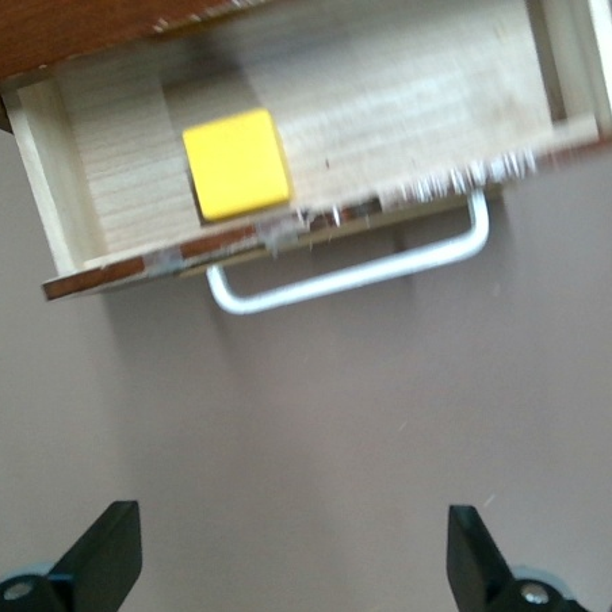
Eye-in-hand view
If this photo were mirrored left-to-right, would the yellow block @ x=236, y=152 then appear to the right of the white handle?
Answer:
Yes.
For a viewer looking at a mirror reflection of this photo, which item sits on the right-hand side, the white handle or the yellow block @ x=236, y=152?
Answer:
The yellow block.
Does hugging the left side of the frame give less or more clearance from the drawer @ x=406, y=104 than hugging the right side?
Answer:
More.
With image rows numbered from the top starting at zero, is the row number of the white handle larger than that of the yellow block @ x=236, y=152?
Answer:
Yes.
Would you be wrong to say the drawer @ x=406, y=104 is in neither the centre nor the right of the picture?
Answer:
Yes.
